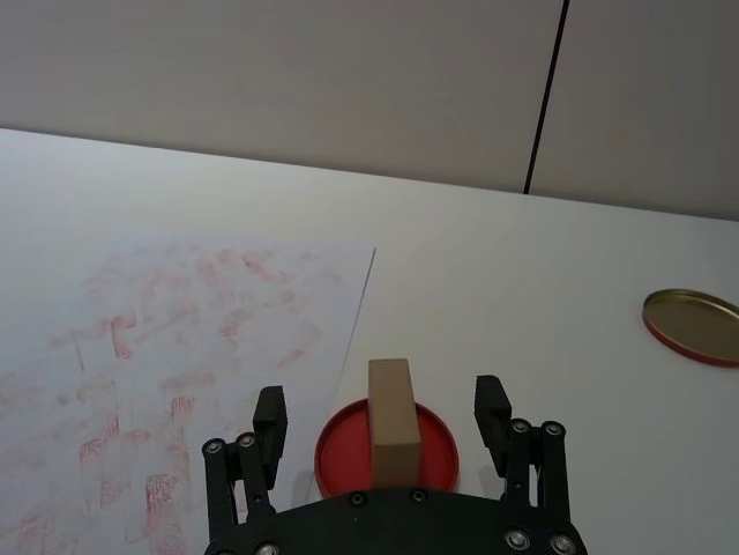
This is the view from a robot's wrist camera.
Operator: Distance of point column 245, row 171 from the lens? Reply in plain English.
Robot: Point column 245, row 171 appears at a camera distance of 45.8 cm.
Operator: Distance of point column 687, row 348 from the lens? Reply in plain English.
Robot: Point column 687, row 348 appears at a camera distance of 26.1 cm.
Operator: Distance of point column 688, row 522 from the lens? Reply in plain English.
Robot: Point column 688, row 522 appears at a camera distance of 19.1 cm.
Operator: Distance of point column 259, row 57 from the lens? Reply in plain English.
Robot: Point column 259, row 57 appears at a camera distance of 42.2 cm.
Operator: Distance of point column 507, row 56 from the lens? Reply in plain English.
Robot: Point column 507, row 56 appears at a camera distance of 36.4 cm.
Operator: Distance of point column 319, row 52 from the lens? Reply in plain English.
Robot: Point column 319, row 52 appears at a camera distance of 40.4 cm.
